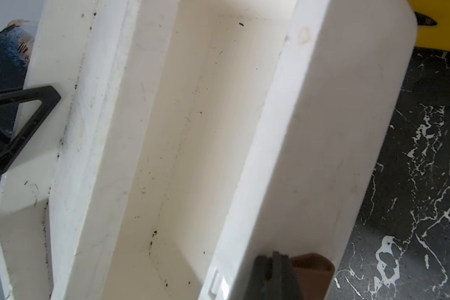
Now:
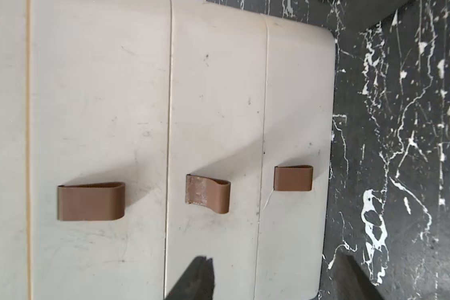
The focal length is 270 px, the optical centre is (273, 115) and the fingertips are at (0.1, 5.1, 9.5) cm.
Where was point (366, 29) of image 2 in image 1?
[429, 105]
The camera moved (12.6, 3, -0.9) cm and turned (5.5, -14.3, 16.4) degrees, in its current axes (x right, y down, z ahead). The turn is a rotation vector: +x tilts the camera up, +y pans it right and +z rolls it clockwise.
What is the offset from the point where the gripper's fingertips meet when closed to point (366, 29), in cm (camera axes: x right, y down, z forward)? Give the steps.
Match in image 1: (429, 105)
Lens distortion: small
Without the rotation = (429, 105) rotated by (-5.5, 14.3, -16.4) degrees = (526, 68)
Parallax in x = 526 − 366 = 160 px
Pixels from centre = 526 − 273 = 253 px
Depth = (focal length × move right − pixels from centre × move ahead) / parallax = (270 × 12.6 − 253 × (-0.9)) / 160 = (3402 − (-227.7)) / 160 = 3629.7 / 160 = 22.7 cm
Right of the camera ≈ 7.8 cm
Down from the camera ≈ -6.7 cm
Offset = (right, down, depth) − fingertips = (7.8, -6.7, 22.7) − (0.1, 5.1, 9.5) = (7.7, -11.8, 13.2) cm
Would closing now pinch that exact spot? no
